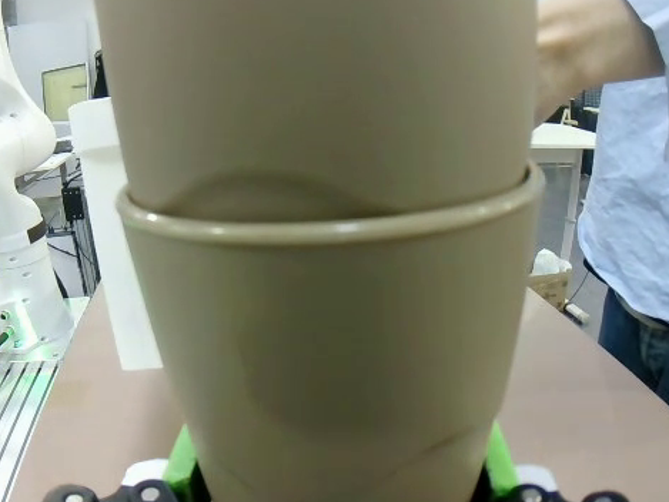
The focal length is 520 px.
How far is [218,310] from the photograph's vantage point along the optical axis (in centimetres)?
6.6

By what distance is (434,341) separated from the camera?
0.068m

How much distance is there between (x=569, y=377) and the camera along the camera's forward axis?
48.8 centimetres

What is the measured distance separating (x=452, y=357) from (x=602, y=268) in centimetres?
66.7

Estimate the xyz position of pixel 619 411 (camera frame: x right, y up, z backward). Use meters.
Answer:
(0.278, -0.153, -0.428)

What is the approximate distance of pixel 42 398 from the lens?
26.27 inches

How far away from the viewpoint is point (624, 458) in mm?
367

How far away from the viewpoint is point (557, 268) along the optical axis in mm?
2392

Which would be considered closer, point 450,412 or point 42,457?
point 450,412

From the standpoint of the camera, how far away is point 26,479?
34.8 centimetres

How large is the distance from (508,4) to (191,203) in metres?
0.047

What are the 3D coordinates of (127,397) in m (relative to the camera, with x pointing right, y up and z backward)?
(-0.205, -0.146, -0.468)

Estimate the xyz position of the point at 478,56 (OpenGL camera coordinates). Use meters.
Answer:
(0.017, 0.023, -0.056)

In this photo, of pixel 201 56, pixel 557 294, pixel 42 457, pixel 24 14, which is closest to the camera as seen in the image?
pixel 201 56

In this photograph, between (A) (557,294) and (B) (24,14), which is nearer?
(A) (557,294)

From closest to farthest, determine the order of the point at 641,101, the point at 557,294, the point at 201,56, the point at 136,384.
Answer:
the point at 201,56 → the point at 136,384 → the point at 641,101 → the point at 557,294

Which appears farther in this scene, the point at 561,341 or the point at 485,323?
the point at 561,341

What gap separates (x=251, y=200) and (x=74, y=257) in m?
2.591

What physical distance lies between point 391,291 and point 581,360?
53.9cm

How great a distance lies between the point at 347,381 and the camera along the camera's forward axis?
6.8 centimetres

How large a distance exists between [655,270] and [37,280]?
93.1cm

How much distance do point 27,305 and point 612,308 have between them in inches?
37.05

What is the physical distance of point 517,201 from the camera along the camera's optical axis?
67mm
